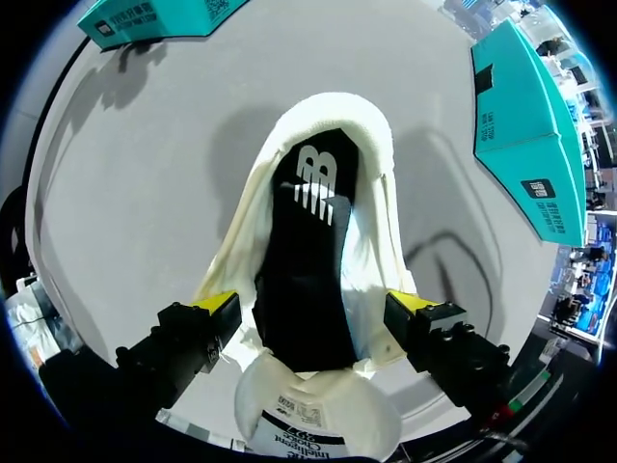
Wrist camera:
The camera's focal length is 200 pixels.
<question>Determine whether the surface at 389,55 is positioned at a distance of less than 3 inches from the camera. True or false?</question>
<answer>False</answer>
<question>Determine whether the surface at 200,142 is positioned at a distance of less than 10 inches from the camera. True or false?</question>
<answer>True</answer>
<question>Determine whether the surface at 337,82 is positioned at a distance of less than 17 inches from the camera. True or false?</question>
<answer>True</answer>
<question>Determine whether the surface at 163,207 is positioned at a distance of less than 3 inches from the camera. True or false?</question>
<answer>False</answer>
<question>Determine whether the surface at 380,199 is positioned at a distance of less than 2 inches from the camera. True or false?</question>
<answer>False</answer>
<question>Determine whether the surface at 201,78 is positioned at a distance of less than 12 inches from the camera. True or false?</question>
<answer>True</answer>
